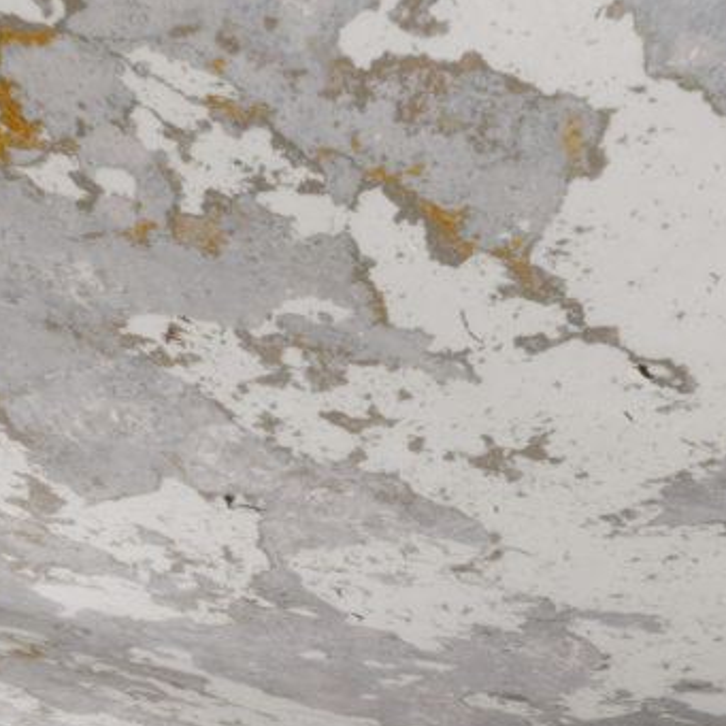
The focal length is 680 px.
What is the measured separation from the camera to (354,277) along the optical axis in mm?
1734

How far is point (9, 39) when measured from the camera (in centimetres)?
129

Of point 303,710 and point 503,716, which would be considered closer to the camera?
point 503,716

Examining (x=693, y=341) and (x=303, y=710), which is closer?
(x=693, y=341)

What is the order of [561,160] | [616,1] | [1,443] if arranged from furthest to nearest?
[1,443]
[561,160]
[616,1]

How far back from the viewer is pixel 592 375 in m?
1.96

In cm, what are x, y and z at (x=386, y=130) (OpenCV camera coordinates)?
(4, -48, 141)

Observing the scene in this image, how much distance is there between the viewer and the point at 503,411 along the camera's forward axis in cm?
211

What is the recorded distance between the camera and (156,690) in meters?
5.11

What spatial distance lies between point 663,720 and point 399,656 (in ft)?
5.14

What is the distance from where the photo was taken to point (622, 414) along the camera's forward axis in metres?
2.07

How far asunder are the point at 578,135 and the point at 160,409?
5.04ft

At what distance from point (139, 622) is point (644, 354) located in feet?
10.9

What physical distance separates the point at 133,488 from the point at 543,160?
6.70 ft

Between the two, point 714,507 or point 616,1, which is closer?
point 616,1

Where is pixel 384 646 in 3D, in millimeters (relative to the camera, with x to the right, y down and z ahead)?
(86, 1515, 3782)

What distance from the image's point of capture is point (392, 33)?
4.12 feet

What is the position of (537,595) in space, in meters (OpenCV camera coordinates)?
(0.72, 0.98, 3.08)

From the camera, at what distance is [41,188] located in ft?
5.16

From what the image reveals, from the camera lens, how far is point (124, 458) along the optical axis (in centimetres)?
253

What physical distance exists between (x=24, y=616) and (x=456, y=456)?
3.29 metres

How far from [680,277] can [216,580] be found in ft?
8.39

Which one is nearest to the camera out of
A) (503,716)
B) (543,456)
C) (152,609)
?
(543,456)
